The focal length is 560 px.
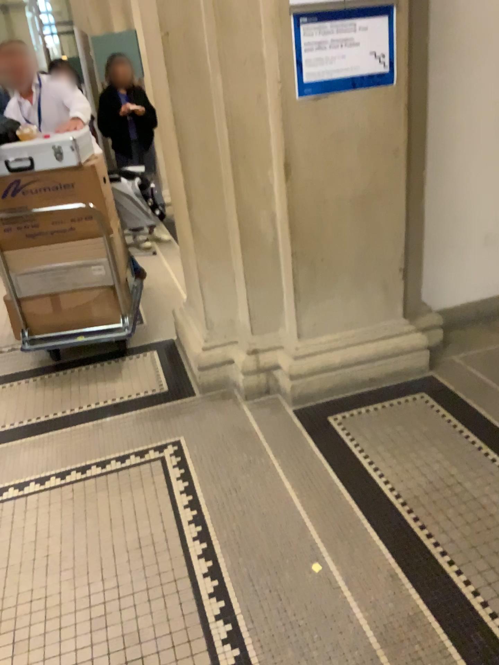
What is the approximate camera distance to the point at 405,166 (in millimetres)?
2406

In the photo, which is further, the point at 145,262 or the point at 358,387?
the point at 145,262

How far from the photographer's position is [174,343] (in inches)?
131

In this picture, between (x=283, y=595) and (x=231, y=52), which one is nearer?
(x=283, y=595)

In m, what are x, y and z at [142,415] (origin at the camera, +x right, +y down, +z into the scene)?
(-0.51, 0.40, 2.65)

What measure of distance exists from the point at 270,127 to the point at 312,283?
0.68 metres

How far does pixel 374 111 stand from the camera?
224cm

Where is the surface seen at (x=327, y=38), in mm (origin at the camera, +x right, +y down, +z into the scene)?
(286, -1084, 2076)

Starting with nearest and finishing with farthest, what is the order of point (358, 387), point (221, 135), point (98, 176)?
point (221, 135), point (358, 387), point (98, 176)

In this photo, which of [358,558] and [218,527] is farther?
[218,527]

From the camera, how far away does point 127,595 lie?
68.1 inches

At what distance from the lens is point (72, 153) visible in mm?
2744

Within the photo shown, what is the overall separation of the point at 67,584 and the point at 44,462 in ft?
2.33

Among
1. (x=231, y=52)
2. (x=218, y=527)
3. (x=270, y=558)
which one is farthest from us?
(x=231, y=52)

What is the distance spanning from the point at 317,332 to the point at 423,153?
3.27 ft

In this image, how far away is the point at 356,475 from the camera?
212 centimetres

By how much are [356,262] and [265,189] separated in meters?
0.52

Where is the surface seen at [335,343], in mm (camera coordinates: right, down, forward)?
(393, 57, 2590)

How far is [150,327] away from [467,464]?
6.97 ft

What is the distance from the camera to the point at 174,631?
1604 mm

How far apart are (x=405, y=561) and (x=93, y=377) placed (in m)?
1.94

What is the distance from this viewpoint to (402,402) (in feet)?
8.27

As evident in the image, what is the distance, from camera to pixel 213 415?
259cm
